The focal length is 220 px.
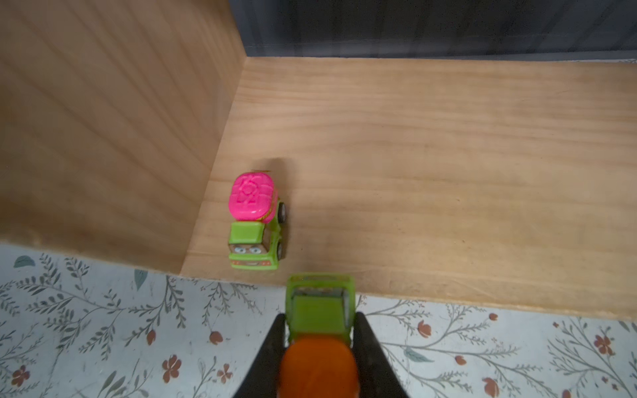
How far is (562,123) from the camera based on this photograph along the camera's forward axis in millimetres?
177

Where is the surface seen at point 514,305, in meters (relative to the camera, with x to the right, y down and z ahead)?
(0.114, 0.058, 0.130)

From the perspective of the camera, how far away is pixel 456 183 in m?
0.16

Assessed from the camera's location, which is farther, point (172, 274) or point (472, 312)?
point (472, 312)

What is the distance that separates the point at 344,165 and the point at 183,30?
0.13 metres

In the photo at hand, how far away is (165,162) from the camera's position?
0.13m

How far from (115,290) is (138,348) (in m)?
0.06

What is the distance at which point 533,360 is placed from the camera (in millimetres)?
174

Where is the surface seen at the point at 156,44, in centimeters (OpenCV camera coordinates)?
(-8.6, -7.6, 11.7)

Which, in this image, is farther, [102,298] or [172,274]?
[102,298]

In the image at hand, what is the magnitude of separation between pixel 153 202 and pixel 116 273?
15.5 centimetres

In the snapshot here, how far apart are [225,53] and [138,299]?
0.716 ft

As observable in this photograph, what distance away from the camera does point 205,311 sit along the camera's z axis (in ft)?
0.65

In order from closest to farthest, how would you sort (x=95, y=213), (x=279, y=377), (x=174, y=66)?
(x=279, y=377) < (x=95, y=213) < (x=174, y=66)

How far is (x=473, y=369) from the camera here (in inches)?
6.83

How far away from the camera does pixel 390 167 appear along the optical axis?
6.64 inches

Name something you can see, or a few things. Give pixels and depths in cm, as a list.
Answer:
- pink-and-green truck (254, 221): 12.8 cm
- shelf (413, 155): 17.2 cm

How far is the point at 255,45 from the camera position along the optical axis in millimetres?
328
